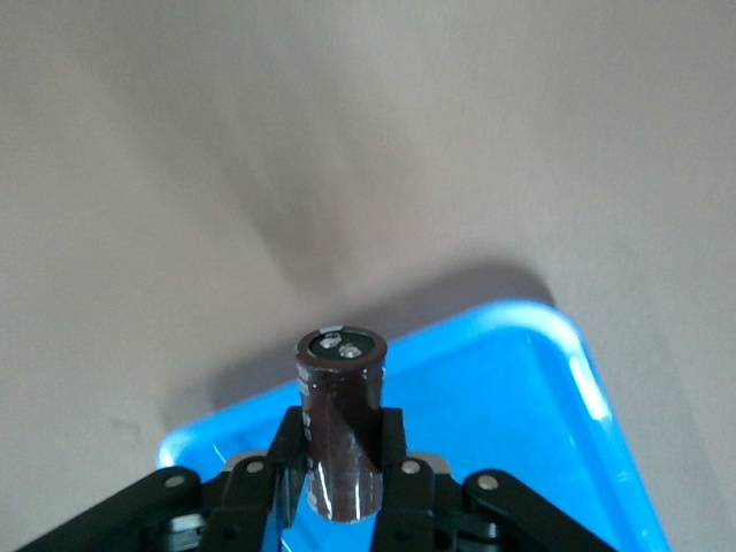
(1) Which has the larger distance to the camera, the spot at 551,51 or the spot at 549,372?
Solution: spot at 549,372
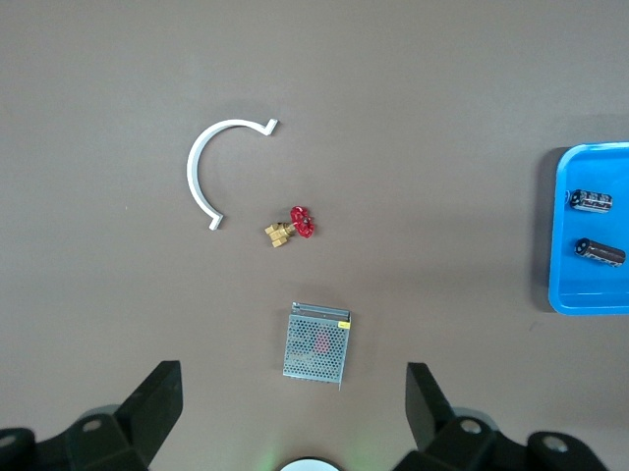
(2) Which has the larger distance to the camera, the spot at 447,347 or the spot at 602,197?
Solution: spot at 447,347
